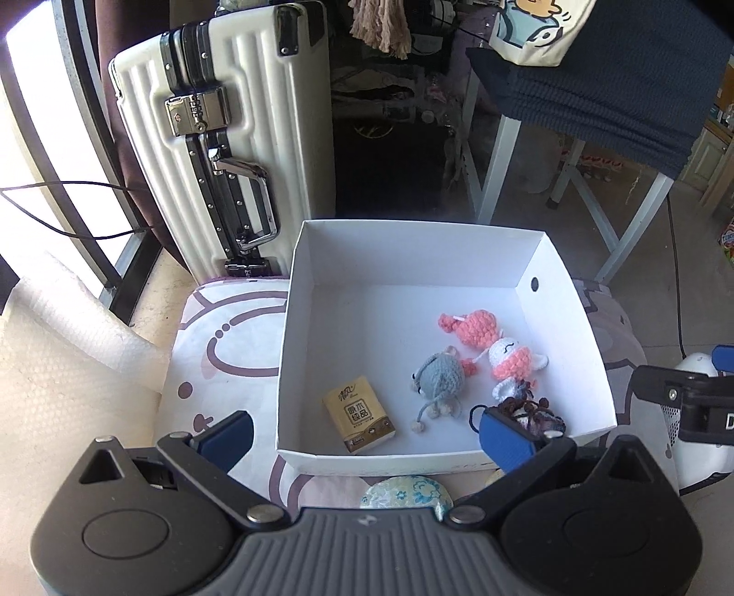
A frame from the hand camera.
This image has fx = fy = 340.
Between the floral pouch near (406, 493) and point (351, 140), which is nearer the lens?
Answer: The floral pouch near (406, 493).
